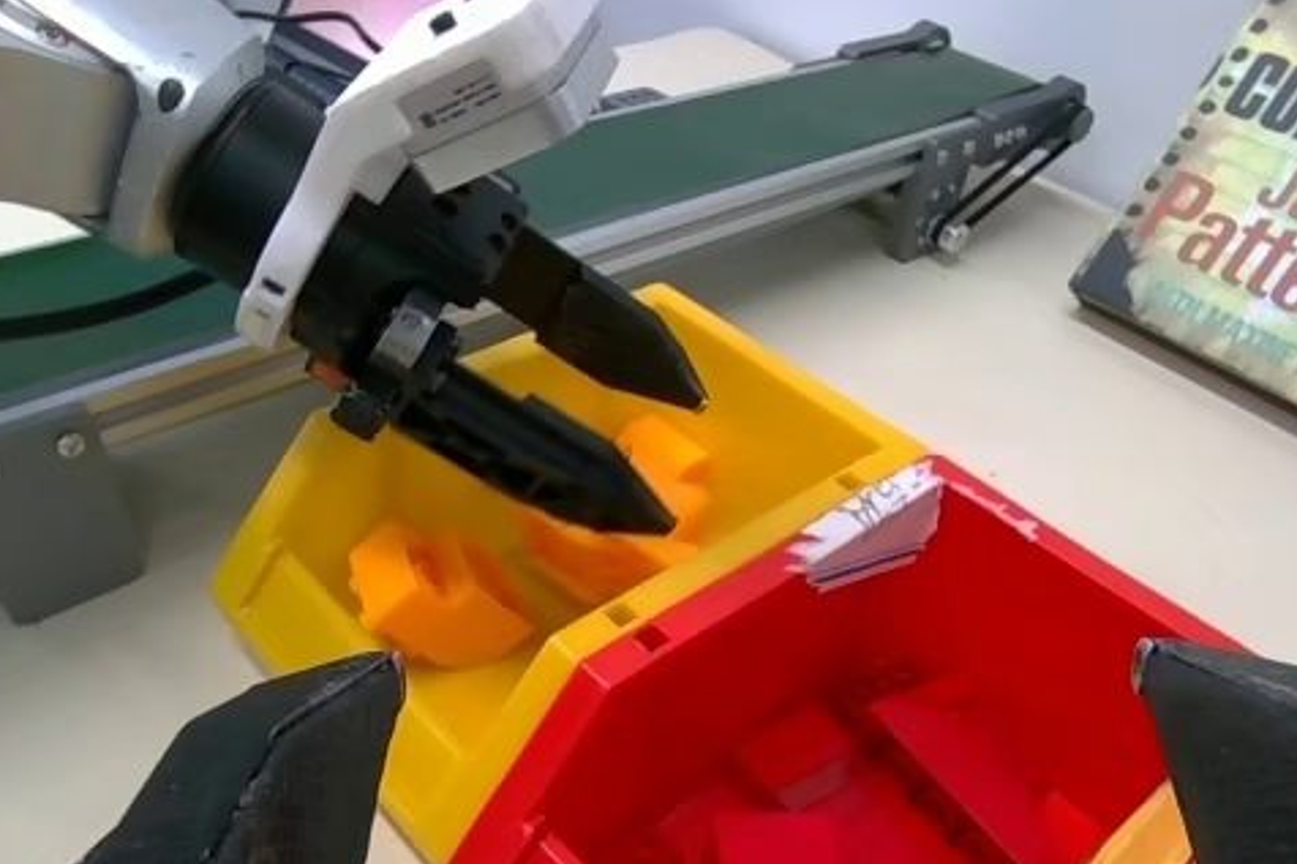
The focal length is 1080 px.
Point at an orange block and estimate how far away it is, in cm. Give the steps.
Position in the image: (437, 600)
Edges: (353, 573), (533, 627)
Size in pixels = √((533 − 353)² + (627 − 573)²) = 188 px
Real size ≈ 5.7 cm
Distance from the camera = focal length × real size ÷ size in pixels = 1080 × 5.7 ÷ 188 = 32.7 cm
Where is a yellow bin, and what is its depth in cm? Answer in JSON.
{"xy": [794, 448], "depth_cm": 34.3}
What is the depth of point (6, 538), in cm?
30.3
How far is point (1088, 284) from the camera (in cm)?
55.2
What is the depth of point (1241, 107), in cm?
51.9
